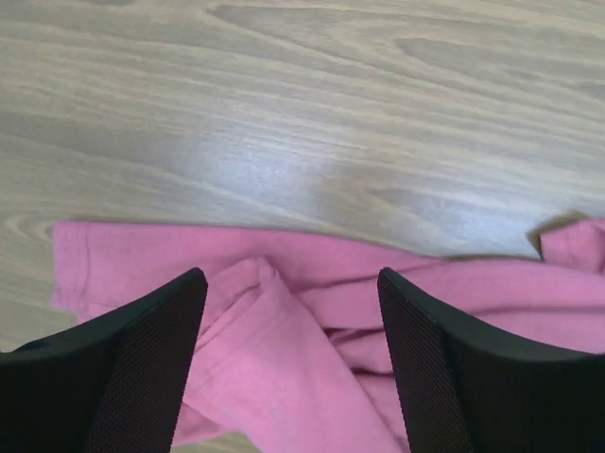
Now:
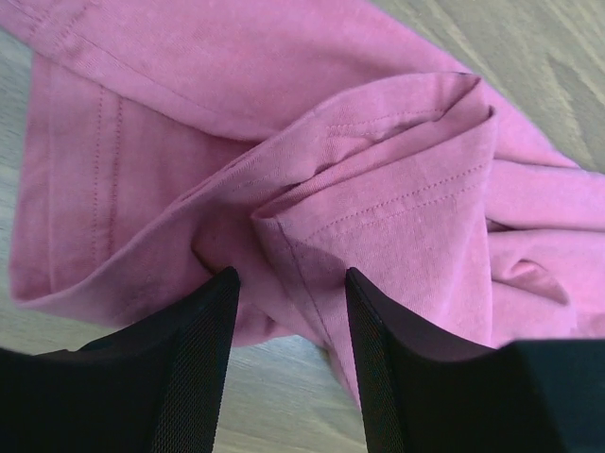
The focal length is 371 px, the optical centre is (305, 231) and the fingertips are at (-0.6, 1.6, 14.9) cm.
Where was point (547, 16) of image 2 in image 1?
[353, 168]
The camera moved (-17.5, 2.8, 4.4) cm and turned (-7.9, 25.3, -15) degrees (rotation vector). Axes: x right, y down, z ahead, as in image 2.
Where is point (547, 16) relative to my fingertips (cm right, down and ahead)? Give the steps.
In image 1: (353, 168)
Lens distortion: small
Corrected for the turn = (353, 168) rotated by (7.9, -25.3, 15) degrees = (209, 104)
Parallax in x = 209 − 547 = -338 px
Pixels from centre = 209 − 305 = -96 px
Depth = (focal length × move right − pixels from centre × move ahead) / parallax = (371 × (-17.5) − (-96) × 4.4) / (-338) = (-6492.5 − (-422.4)) / (-338) = -6070.1 / (-338) = 18.0 cm
Right of the camera ≈ 11.9 cm
Down from the camera ≈ -10.6 cm
Offset = (right, down, depth) − fingertips = (11.9, -10.6, 18.0) − (-0.6, 1.6, 14.9) = (12.5, -12.2, 3.1) cm
Between the fingers? no
